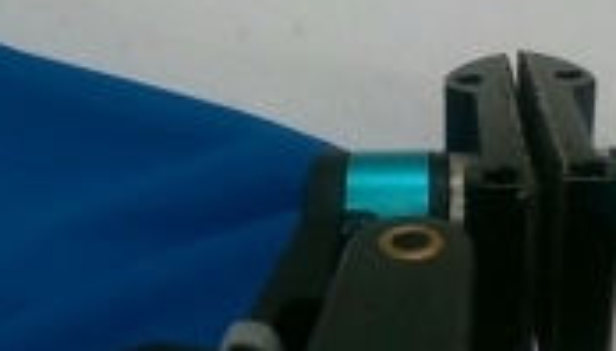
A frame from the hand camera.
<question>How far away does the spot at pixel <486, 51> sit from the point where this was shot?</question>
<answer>about 0.153 meters</answer>
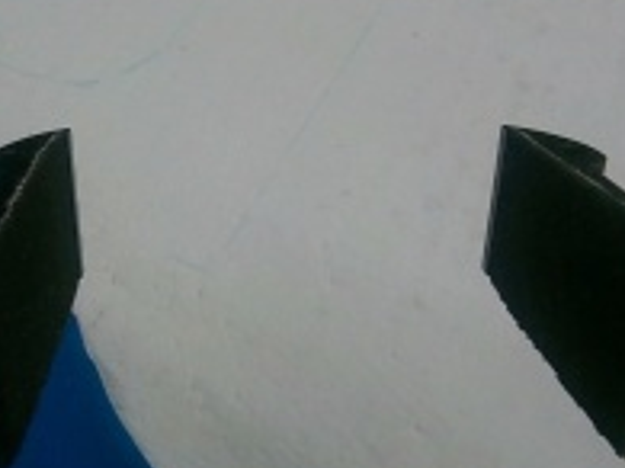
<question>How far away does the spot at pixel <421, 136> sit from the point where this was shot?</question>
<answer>about 0.235 meters</answer>
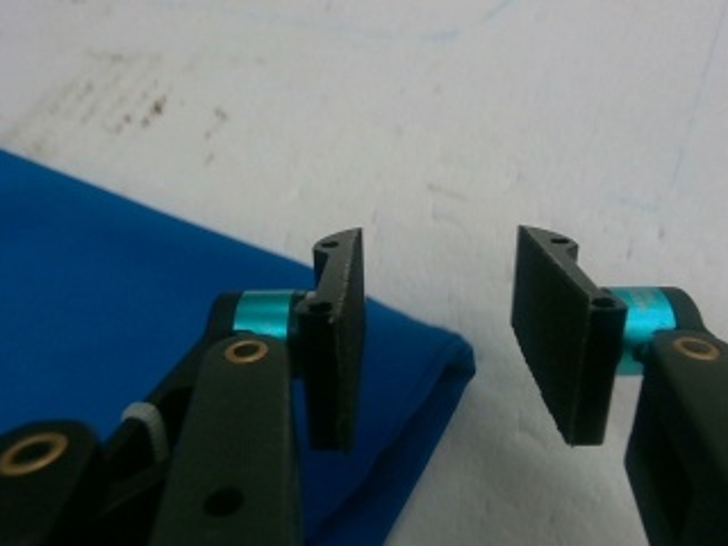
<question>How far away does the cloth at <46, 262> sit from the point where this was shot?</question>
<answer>about 0.173 meters</answer>
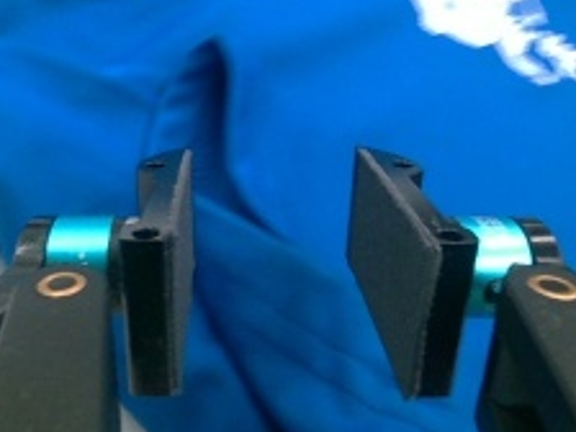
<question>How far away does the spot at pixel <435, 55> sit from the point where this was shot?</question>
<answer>about 0.214 meters</answer>
